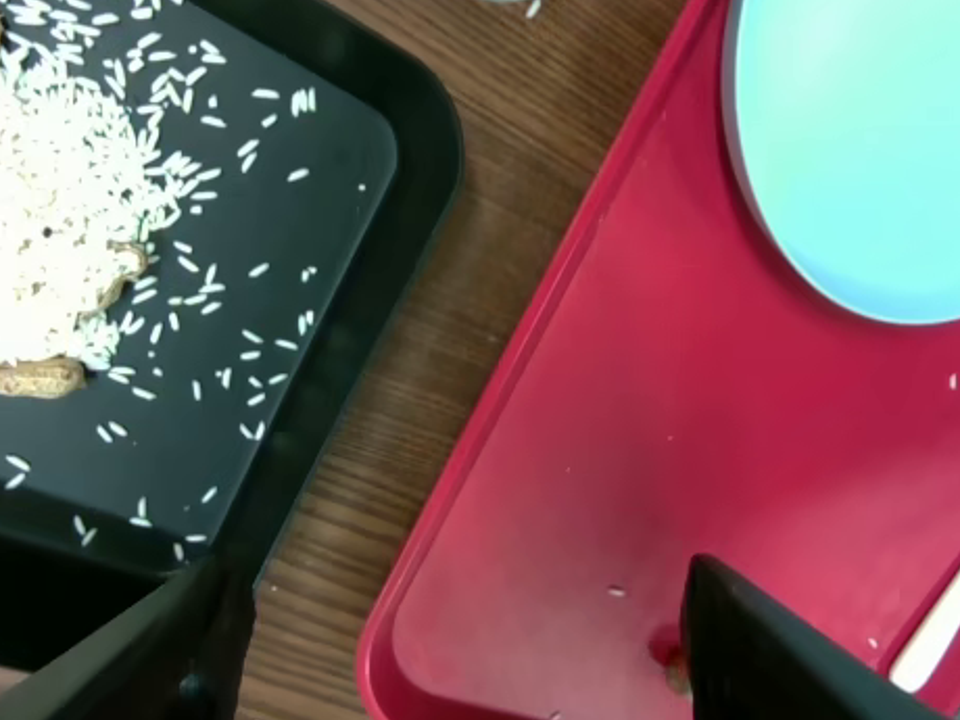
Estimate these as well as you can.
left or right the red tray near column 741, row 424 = Right
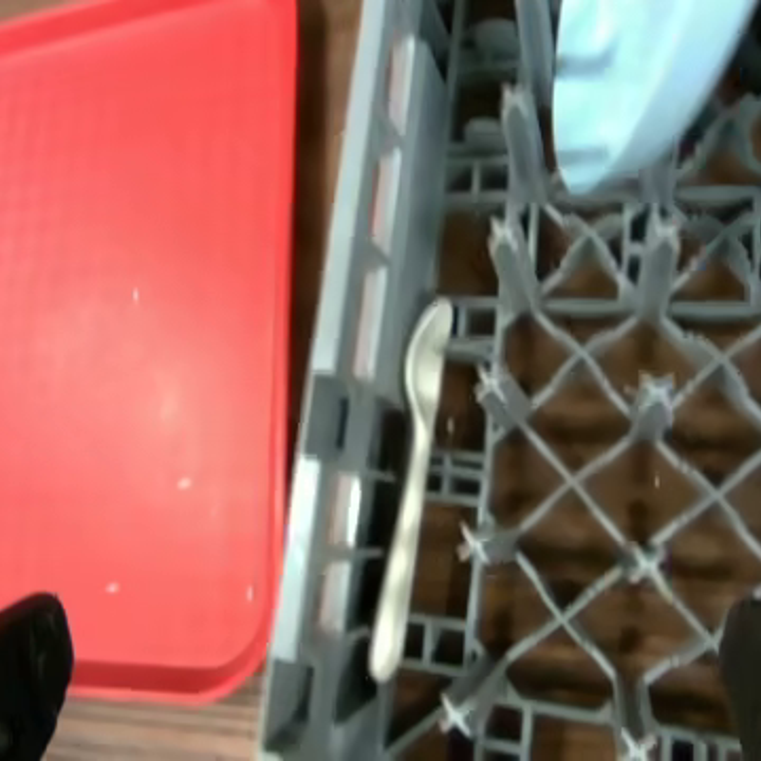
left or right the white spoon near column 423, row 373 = Right
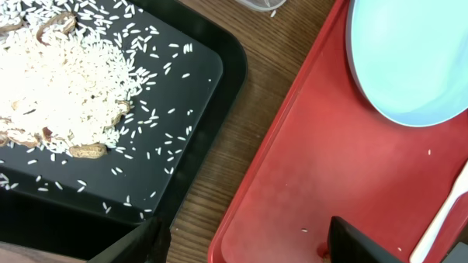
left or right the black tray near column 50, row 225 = Left
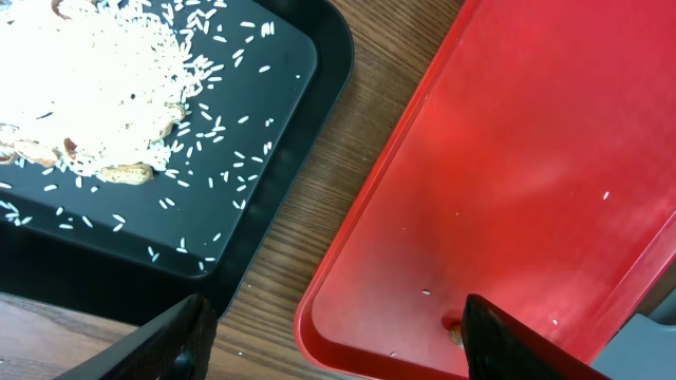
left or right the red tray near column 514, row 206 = Right
